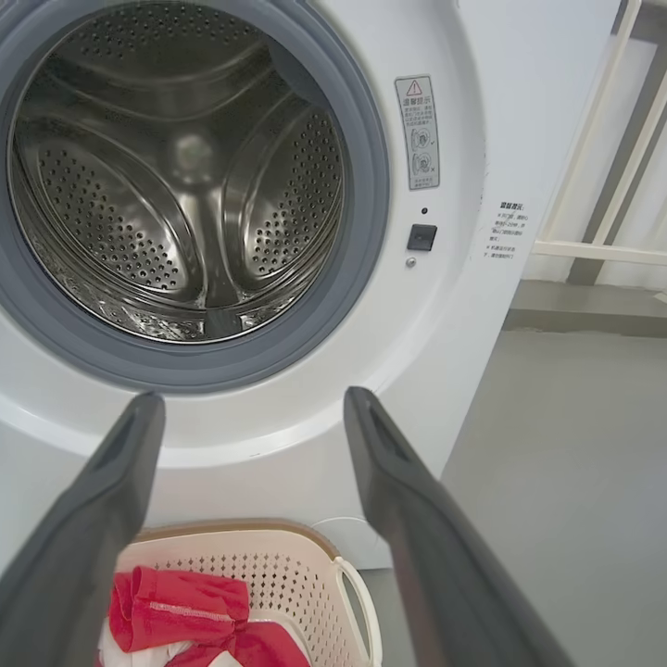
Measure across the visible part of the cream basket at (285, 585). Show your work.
True span ≈ 23.6 cm
Opposite edges: (168, 528), (379, 631)
Span in the image = √((379 − 168)² + (631 − 528)²) = 235 px
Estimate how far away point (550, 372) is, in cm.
117.3
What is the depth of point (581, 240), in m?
1.56
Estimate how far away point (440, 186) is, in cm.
36.6
